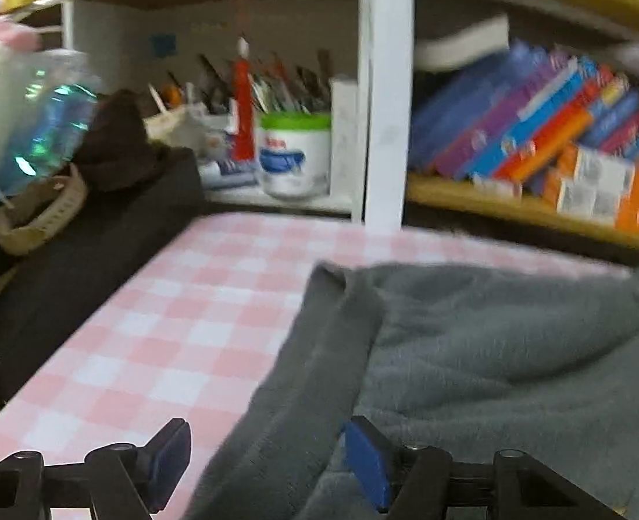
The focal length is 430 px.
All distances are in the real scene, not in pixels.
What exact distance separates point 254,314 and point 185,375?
0.075 metres

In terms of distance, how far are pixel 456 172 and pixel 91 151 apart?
1.319 feet

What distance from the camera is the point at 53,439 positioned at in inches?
6.61

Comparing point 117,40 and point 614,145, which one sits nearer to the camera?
point 614,145

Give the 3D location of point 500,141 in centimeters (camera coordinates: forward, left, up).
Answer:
(48.7, -22.2, 14.8)

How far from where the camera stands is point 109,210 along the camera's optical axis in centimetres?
34.2

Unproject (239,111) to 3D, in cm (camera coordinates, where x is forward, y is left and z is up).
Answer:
(45.6, 8.4, 16.6)

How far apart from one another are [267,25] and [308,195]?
1.142ft

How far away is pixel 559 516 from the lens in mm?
60

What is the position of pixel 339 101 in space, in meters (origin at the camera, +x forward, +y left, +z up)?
(0.483, -0.027, 0.185)

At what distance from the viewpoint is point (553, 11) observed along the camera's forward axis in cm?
44.4

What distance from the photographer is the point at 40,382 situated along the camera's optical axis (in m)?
0.203

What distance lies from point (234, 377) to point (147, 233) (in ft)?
0.650

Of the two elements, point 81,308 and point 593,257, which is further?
point 593,257

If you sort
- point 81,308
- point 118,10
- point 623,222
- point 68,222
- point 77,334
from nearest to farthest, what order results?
point 77,334, point 81,308, point 68,222, point 623,222, point 118,10

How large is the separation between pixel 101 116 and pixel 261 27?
422mm

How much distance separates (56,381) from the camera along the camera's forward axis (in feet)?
0.676

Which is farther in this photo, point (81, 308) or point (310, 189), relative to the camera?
point (310, 189)

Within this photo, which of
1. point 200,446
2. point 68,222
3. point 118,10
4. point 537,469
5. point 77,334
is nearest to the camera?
point 537,469

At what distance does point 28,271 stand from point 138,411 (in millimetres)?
168

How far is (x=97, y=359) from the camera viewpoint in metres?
0.228

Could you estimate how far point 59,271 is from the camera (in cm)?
27.7

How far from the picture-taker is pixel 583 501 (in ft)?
0.213
